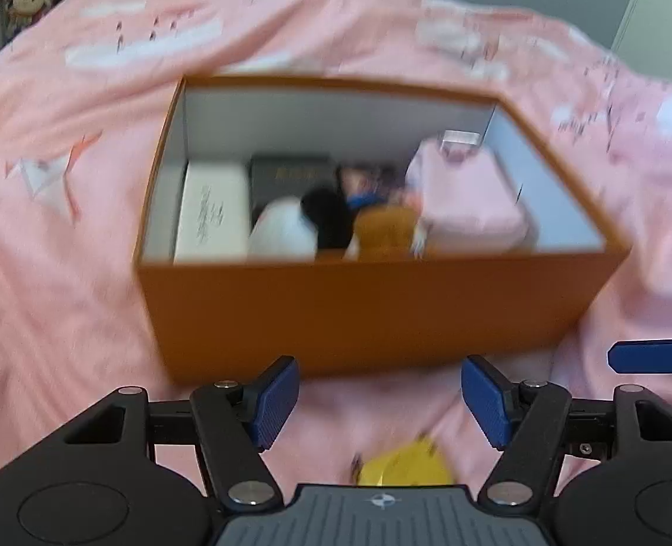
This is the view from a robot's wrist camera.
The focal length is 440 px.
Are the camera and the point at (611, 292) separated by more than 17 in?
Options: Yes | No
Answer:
No
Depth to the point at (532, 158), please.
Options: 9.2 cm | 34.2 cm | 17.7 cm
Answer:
34.2 cm
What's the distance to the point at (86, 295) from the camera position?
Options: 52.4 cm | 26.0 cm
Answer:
26.0 cm
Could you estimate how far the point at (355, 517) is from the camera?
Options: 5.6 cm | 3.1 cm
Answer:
5.6 cm
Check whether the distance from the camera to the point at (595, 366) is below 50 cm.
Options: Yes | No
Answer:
Yes
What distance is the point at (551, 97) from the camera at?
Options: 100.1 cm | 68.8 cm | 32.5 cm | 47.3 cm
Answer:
68.8 cm
